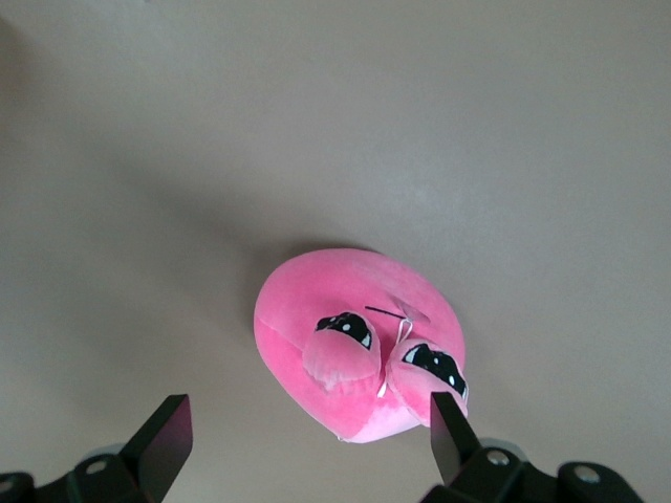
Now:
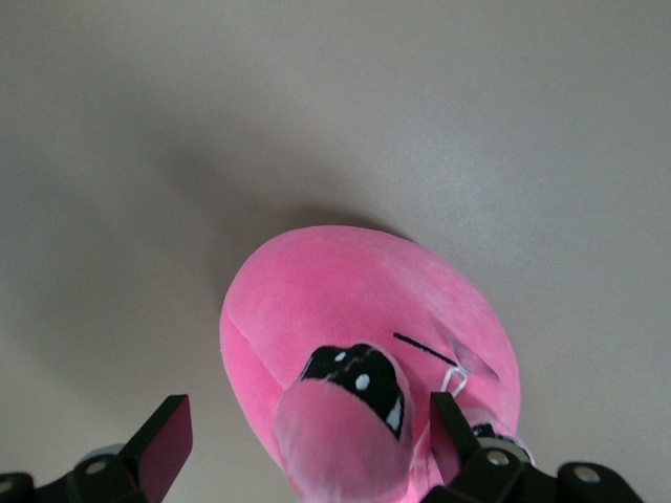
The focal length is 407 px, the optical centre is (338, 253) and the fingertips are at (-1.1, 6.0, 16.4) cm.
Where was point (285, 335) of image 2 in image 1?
[299, 321]
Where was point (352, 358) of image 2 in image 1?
[339, 318]
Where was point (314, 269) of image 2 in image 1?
[310, 279]
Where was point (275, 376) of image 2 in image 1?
[297, 346]
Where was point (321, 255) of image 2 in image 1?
[313, 269]
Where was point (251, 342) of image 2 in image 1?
[278, 331]
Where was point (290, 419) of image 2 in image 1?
[311, 352]
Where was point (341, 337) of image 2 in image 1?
[333, 313]
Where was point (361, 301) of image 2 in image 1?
[342, 291]
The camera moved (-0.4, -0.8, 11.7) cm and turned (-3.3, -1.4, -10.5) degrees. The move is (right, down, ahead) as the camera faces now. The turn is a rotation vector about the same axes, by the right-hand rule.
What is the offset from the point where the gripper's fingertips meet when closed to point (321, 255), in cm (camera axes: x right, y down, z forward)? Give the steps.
In image 1: (313, 269)
Lens distortion: small, but the point shifts too little to triangulate reliably
Estimated depth ≈ 22.0 cm
Right of the camera = (x - centre x) * depth / focal length = (321 - 338) * 22.0 / 407 = -0.9 cm
Down from the camera = (y - centre y) * depth / focal length = (255 - 253) * 22.0 / 407 = 0.1 cm
Offset = (right, down, depth) - fingertips = (-0.9, 0.1, 22.0) - (-1.1, 6.0, 16.4) = (0.2, -5.9, 5.6) cm
Between the fingers? no
